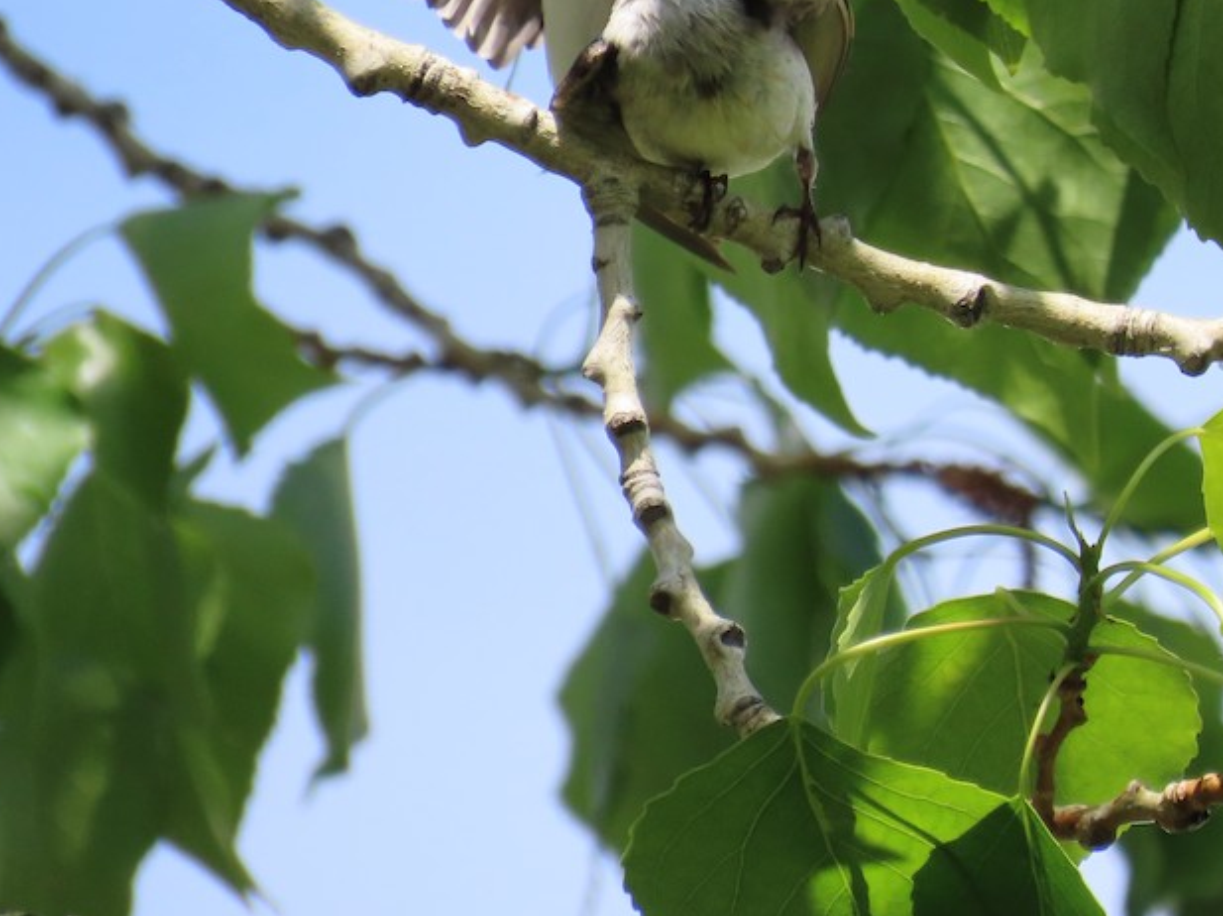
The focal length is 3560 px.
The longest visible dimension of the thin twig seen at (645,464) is 8.7 centimetres.
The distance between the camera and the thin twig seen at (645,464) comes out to 54.7 centimetres.
